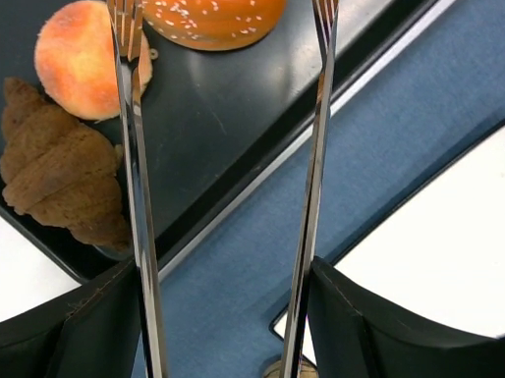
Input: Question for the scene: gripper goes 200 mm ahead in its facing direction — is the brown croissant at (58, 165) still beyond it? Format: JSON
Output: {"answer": false}
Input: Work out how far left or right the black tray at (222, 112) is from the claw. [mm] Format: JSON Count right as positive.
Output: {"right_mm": -4}
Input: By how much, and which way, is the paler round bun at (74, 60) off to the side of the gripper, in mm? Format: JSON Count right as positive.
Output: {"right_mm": -84}
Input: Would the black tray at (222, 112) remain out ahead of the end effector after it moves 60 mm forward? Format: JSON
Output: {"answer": true}
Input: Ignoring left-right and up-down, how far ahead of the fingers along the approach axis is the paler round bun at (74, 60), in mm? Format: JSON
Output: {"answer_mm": 120}
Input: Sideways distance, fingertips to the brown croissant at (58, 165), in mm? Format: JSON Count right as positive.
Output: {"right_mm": -95}
